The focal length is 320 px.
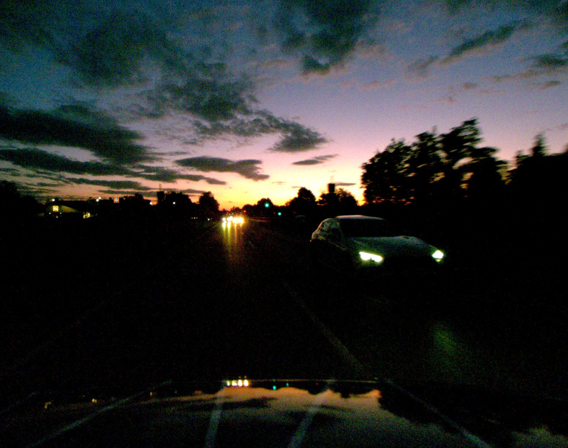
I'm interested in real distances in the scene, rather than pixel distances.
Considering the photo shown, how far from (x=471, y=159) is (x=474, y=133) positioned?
3.57 metres

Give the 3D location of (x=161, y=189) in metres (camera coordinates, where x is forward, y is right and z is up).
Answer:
(19.66, -8.08, 2.25)

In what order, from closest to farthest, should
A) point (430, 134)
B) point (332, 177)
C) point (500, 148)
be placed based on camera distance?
1. point (332, 177)
2. point (500, 148)
3. point (430, 134)

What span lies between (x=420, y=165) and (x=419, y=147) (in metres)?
1.95

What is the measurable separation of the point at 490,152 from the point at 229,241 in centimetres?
2864

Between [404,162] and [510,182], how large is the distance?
13.9 meters

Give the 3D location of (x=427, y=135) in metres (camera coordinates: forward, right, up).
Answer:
(34.97, 14.01, 8.92)

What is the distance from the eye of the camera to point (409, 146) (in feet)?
135

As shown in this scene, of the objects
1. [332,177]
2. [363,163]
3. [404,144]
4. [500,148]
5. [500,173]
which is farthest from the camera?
[363,163]

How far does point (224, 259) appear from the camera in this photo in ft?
39.3

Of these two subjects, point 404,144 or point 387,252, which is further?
point 404,144

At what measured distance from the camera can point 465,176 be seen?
38.4 metres

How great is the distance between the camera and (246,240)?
20.5m

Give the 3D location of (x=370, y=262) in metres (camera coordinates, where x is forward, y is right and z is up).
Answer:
(8.03, 1.97, -0.91)

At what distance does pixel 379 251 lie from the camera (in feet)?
26.6

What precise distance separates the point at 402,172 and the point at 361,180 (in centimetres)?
561

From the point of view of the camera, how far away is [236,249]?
15.4 m

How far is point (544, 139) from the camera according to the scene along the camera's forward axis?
33913 millimetres

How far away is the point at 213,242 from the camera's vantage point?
1926 cm

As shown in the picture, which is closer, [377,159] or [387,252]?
[387,252]

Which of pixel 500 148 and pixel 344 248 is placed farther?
pixel 500 148

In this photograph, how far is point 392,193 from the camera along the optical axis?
139ft

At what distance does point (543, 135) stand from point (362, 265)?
34.7m
